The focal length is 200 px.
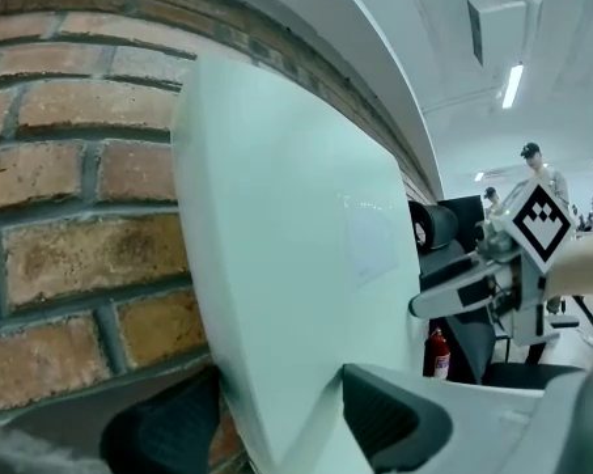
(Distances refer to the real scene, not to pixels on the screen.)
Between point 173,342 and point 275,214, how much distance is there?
12.1 centimetres

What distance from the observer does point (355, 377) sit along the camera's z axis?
0.231 feet

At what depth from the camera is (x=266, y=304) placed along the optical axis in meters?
0.064

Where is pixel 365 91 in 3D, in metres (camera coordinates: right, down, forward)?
(0.222, -0.463, 0.553)

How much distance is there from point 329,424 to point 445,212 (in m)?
0.766

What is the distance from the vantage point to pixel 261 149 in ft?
0.243

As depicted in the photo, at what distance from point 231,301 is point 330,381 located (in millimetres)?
64

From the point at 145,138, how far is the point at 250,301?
0.155 metres

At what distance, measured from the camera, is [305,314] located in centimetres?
7.4

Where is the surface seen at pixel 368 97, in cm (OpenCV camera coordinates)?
(24.3, -46.9, 59.2)

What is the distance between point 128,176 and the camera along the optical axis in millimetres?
111

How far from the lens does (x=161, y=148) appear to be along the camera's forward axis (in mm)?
132

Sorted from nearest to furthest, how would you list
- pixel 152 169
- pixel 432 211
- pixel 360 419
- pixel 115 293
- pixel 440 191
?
1. pixel 360 419
2. pixel 115 293
3. pixel 152 169
4. pixel 432 211
5. pixel 440 191

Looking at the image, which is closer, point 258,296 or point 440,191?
point 258,296

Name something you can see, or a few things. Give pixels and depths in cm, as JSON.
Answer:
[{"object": "slab", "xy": [283, 229], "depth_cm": 7.5}]

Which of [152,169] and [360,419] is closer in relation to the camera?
[360,419]

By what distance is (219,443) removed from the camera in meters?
0.108

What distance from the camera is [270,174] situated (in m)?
0.075
